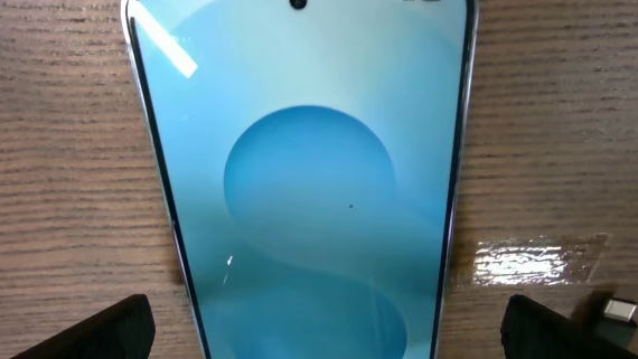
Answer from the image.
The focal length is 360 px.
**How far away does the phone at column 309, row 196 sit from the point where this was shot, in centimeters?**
around 8.9 cm

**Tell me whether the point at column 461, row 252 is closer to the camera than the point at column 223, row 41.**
no

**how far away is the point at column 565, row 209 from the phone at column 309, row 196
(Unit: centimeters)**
around 7.3 cm

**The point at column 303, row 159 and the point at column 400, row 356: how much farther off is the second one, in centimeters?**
around 2.5 cm

